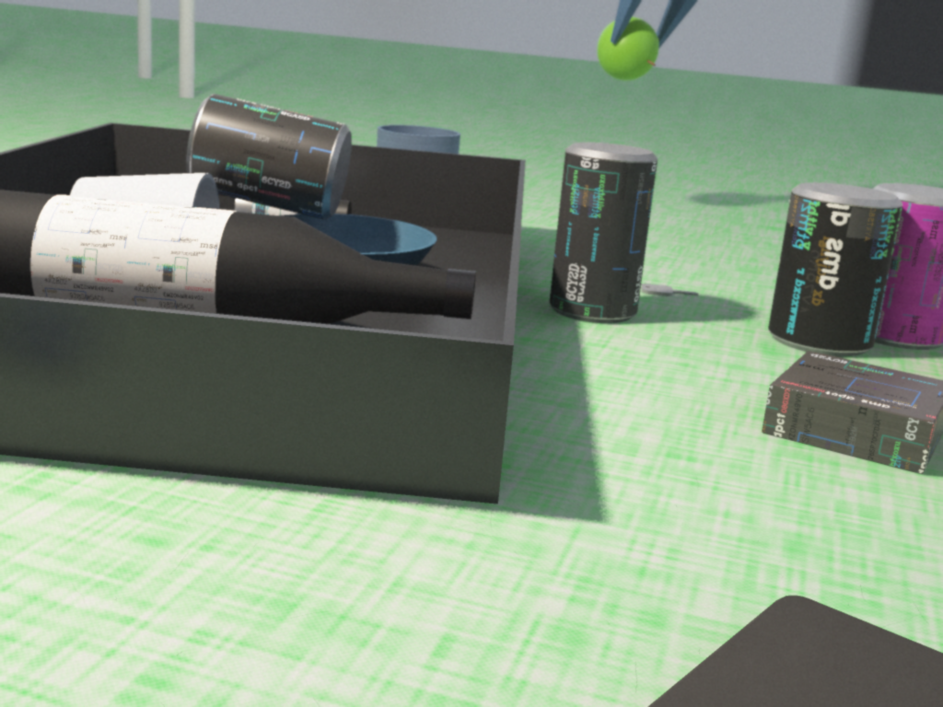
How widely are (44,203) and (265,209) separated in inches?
11.28

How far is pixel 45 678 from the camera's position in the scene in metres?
0.346

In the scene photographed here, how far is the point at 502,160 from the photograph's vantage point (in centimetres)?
103.8

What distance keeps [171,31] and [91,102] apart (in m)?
2.775

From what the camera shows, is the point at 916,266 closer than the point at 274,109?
Yes

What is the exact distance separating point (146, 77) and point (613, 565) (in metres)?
2.168

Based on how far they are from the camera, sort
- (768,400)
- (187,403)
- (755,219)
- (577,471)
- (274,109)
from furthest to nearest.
(755,219)
(274,109)
(768,400)
(577,471)
(187,403)

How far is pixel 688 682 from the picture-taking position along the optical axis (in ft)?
1.152

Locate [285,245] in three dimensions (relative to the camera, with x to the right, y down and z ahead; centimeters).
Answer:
(-11.0, -6.4, 64.9)

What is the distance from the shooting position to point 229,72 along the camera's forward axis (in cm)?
269.9

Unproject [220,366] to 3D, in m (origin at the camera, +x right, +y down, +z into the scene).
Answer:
(-0.110, 0.006, 0.480)

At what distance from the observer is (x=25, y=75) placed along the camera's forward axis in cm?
218.9

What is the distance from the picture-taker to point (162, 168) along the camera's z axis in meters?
1.058

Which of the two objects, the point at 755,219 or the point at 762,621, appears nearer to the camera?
the point at 762,621

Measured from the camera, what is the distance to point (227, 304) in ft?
2.133

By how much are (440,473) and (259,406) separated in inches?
3.37

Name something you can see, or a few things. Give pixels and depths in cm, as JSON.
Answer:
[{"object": "can", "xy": [602, 231], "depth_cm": 77.0}]

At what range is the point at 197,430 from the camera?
49.0cm
